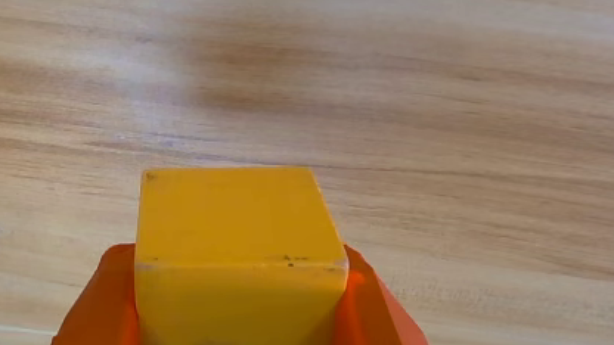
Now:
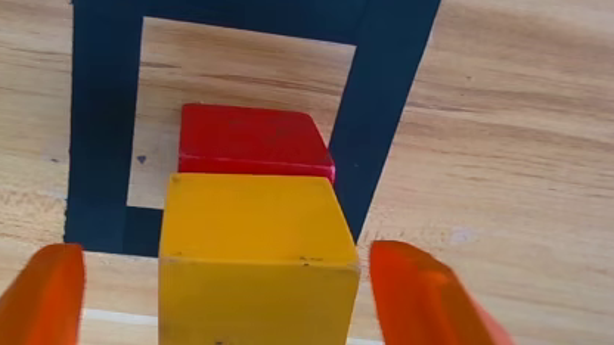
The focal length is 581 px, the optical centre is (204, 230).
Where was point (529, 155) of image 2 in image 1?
[17, 160]
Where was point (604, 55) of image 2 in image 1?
[34, 77]
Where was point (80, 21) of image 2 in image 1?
out of view
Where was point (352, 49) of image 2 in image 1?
out of view
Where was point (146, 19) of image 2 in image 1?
out of view
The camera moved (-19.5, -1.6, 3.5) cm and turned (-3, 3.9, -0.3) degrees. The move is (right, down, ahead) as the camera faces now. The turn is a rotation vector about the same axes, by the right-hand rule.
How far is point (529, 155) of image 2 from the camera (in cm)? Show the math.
Match in image 1: (17, 160)
Lens distortion: small
Corrected for the turn = (17, 160) rotated by (3, -3.9, 0.3) degrees = (-29, 126)
Shift in x = -29 - 529 = -558 px
Pixels from centre = -29 - 204 = -233 px
Depth = (focal length * move right - pixels from centre * move ahead) / shift = (581 * (-19.5) - (-233) * 3.5) / (-558) = (-11329.5 - (-815.5)) / (-558) = -10514 / (-558) = 18.8 cm
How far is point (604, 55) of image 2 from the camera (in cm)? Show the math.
Match in image 1: (34, 77)
Lens distortion: small
Corrected for the turn = (34, 77) rotated by (3, -3.9, 0.3) degrees = (-12, 39)
Shift in x = -12 - 604 = -616 px
Pixels from centre = -12 - 204 = -216 px
Depth = (focal length * move right - pixels from centre * move ahead) / shift = (581 * (-19.5) - (-216) * 3.5) / (-616) = (-11329.5 - (-756)) / (-616) = -10573.5 / (-616) = 17.2 cm
